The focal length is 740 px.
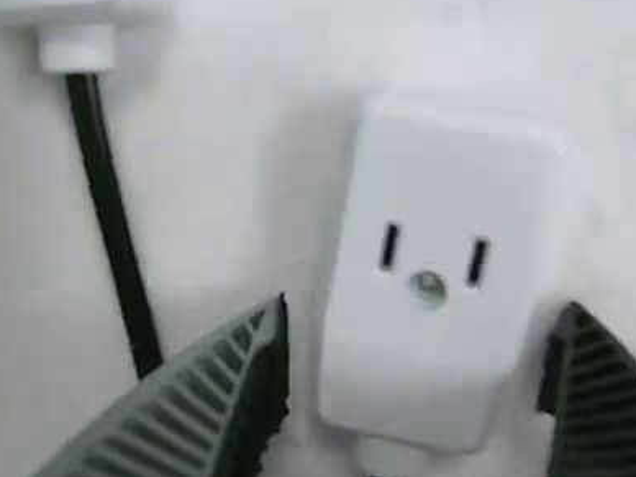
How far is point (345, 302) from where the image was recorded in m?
0.126

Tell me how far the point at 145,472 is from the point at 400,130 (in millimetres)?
61

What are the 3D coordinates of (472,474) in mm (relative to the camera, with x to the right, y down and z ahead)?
(30, 46, 152)

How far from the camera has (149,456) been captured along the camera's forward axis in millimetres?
96

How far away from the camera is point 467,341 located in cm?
12.4

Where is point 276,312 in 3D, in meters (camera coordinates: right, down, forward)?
(-0.007, 0.013, 0.129)

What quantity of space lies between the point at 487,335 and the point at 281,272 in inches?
1.71

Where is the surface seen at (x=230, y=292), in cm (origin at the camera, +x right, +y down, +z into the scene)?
(-1.8, 1.1, 15.0)

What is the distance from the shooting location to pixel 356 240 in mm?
123

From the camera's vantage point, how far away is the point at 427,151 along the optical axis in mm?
116

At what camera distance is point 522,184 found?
115 millimetres

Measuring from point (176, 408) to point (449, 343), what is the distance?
47 mm

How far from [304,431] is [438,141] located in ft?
0.234

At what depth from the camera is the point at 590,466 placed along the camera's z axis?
91 mm

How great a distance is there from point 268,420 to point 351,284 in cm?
2.5

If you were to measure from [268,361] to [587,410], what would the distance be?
0.048 m

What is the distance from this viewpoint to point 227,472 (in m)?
0.100

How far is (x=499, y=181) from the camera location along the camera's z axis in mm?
115
